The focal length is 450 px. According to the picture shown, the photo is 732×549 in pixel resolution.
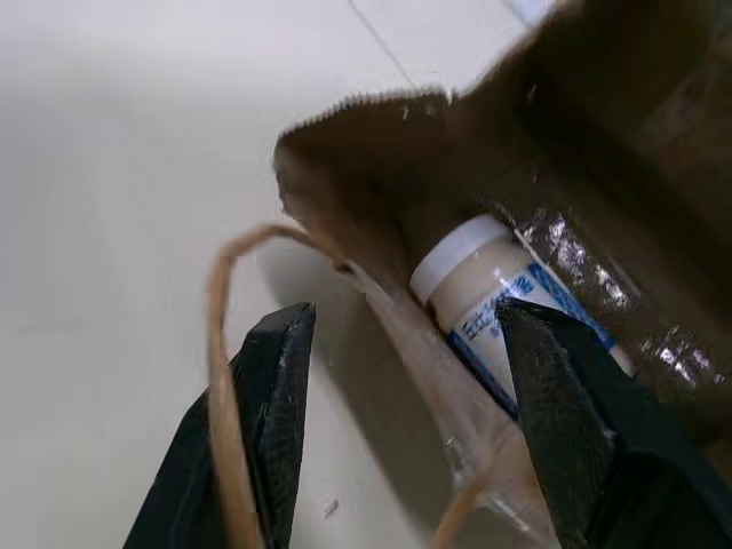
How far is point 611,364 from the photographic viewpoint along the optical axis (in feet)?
0.23

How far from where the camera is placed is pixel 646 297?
0.20 m

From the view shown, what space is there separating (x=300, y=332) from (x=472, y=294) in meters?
0.09

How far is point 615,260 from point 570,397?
0.559ft

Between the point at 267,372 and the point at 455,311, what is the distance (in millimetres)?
105

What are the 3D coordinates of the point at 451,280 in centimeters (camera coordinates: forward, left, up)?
(16.3, -3.3, -0.2)

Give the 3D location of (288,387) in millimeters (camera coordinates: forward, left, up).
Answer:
(72, 12, -18)

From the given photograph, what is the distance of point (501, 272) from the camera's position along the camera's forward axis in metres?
0.16

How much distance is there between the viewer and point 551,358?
0.243ft

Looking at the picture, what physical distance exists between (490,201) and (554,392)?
0.16m

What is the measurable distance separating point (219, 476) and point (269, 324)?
0.03 meters

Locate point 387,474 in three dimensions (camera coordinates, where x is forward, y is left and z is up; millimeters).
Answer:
(167, -10, -74)

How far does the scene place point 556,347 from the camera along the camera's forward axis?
0.07 m

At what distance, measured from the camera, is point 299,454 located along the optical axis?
0.254 ft

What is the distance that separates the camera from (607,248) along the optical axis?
212 mm

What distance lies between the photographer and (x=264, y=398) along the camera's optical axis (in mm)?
64

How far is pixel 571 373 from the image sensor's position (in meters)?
0.07
